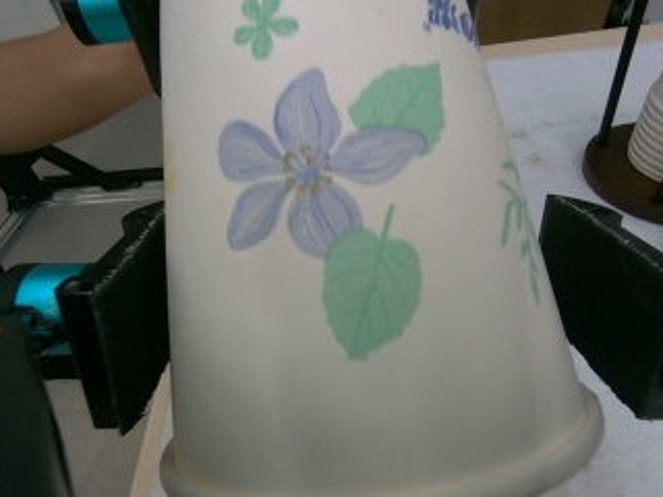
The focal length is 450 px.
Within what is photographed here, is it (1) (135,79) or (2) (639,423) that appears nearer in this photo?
(2) (639,423)

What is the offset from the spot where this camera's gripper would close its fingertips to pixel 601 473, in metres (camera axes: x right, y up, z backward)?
(0.099, -0.083, -0.066)

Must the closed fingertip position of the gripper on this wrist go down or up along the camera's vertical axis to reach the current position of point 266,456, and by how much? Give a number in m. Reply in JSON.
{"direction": "down", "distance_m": 0.025}

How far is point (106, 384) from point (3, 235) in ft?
6.114

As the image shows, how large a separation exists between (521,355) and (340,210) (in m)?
0.036

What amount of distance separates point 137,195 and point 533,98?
5.003 ft

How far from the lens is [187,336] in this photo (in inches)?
2.93

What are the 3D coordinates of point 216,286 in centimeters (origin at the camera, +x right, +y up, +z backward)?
(-1.8, -0.6, -7.1)

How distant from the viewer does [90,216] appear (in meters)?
1.581

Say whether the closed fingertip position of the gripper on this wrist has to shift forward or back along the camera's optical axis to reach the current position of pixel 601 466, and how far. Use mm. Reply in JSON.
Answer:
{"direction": "forward", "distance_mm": 68}

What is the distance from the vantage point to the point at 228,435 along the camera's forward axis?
0.069 m

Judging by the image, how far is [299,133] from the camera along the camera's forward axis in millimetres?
70

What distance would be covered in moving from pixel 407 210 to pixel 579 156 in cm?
31.4

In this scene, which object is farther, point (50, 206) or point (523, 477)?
point (50, 206)

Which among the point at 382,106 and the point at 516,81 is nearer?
the point at 382,106

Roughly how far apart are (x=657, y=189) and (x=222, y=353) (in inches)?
11.51

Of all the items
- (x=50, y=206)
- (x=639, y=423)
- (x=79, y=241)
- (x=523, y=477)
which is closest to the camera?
(x=523, y=477)

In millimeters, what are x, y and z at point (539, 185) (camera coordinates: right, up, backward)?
(142, 43, -307)

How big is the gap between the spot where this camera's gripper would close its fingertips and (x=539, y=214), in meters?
0.217

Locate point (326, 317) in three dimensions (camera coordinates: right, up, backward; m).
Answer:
(-0.001, -0.010, -0.066)

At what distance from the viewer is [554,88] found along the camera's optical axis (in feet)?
1.313

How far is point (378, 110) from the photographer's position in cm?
7.0

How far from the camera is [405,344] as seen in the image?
0.066 metres

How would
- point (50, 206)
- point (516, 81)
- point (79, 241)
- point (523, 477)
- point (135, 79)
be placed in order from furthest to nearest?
point (50, 206)
point (79, 241)
point (516, 81)
point (135, 79)
point (523, 477)

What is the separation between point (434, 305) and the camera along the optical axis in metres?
0.066

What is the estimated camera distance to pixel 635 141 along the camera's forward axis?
29.3 centimetres
